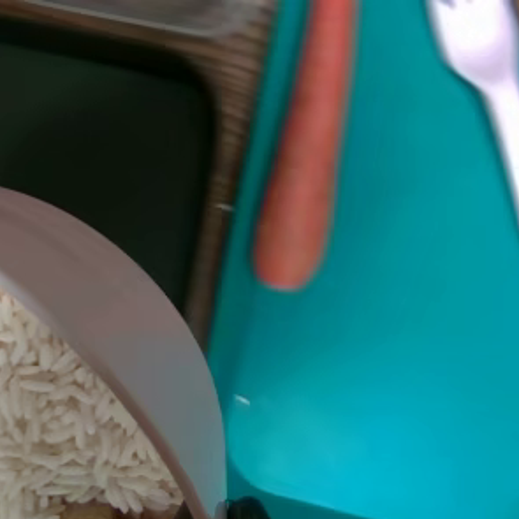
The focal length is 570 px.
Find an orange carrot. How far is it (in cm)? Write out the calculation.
Position in the image: (294, 227)
Endpoints: (282, 138), (338, 149)
Span in the image = √((338 − 282)² + (149 − 138)²) = 57 px
Actual span ≈ 2.1 cm
Distance = focal length × actual span ÷ span in the image = 570 × 2.1 ÷ 57 = 21.0 cm
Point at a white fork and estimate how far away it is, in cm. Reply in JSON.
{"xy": [486, 46], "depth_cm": 20.8}
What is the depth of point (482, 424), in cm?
26.8
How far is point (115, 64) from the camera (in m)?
0.235
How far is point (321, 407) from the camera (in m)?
0.278
